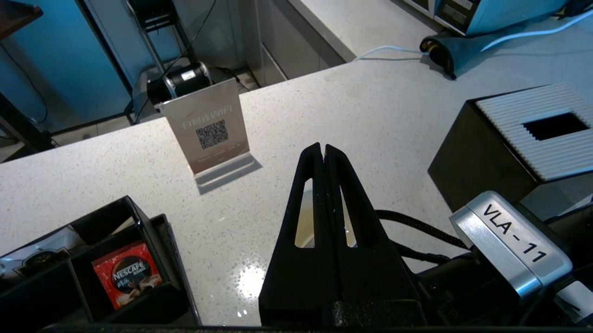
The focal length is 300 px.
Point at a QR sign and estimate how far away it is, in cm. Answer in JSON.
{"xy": [208, 132], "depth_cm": 44.3}
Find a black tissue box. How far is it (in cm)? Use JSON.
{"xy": [533, 134], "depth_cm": 35.1}
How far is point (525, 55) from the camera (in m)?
0.728
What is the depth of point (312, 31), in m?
0.880
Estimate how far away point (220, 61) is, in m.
1.908
